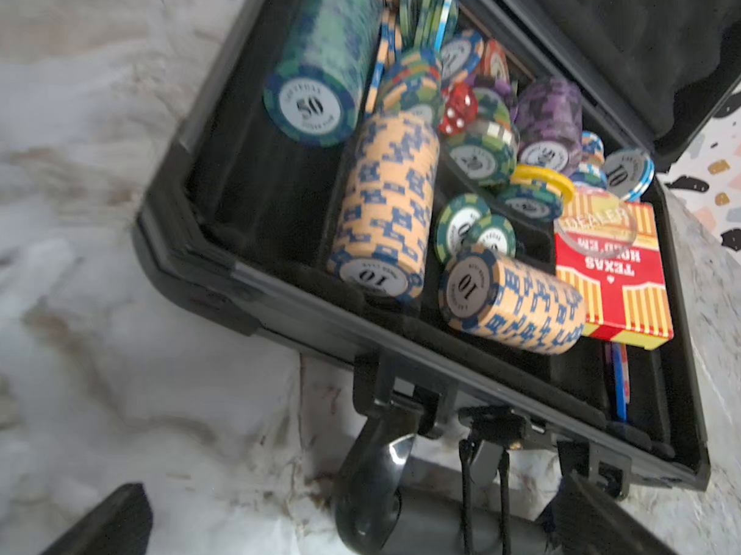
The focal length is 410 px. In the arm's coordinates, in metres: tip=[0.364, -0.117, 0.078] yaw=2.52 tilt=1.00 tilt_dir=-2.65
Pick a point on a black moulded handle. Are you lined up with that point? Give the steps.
Black moulded handle: pixel (408, 527)
Where the gripper would land if it went straight down: (251, 482)
Offset right in the picture ≈ 0.049 m
Offset up in the picture ≈ -0.014 m
Picture right, in the arm's axes = (cos(yaw), sin(yaw)) = (cos(2.52), sin(2.52)) = (-0.813, 0.582)
Picture up, in the arm's axes = (-sin(yaw), cos(yaw)) = (-0.582, -0.813)
Move = offset right * picture right + offset up * picture up = 0.049 * (-0.813, 0.582) + (-0.014) * (-0.582, -0.813) = (-0.032, 0.040) m
Goal = tip + move = (0.364, -0.117) + (-0.032, 0.040) = (0.332, -0.077) m
Distance to move = sqrt((-0.032)^2 + 0.040^2) = 0.051 m
Lined up (within 0.02 m)? 0.051 >= 0.02, so no
